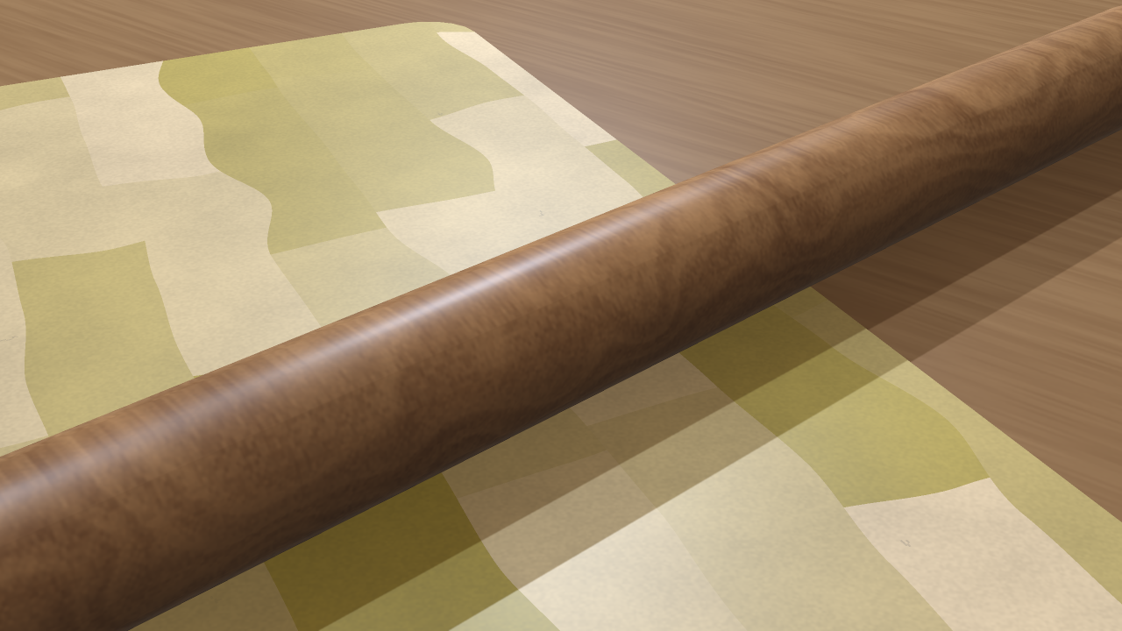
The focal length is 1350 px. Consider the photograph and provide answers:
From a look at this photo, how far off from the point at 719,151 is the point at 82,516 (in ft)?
0.574

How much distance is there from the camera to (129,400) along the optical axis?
0.209 metres

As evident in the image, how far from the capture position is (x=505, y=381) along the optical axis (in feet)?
0.602

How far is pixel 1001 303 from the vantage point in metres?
0.235

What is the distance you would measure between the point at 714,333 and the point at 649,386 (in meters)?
0.015

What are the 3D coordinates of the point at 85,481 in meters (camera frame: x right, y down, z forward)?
(-0.054, 0.019, 0.152)

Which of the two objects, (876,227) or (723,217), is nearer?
(723,217)

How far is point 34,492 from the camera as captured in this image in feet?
0.492

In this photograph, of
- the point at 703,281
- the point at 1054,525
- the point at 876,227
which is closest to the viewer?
the point at 1054,525

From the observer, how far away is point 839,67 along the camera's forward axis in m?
0.333

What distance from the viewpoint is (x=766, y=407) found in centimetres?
20.7

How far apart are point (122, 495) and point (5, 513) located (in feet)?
0.040

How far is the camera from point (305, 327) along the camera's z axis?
8.96 inches

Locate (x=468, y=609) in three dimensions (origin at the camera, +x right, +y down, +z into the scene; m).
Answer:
(-0.012, 0.037, 0.170)

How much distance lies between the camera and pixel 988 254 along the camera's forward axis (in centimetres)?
25.1

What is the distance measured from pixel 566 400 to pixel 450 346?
2.3 cm

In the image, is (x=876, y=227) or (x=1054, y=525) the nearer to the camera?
(x=1054, y=525)

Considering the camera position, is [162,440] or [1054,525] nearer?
[162,440]

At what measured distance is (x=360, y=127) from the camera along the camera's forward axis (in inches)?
11.83

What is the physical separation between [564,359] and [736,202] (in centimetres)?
4.4

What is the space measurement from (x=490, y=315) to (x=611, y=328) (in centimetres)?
2.0

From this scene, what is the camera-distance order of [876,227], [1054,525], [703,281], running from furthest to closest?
[876,227] → [703,281] → [1054,525]

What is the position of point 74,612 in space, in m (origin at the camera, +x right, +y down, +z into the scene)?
(-0.054, 0.033, 0.149)
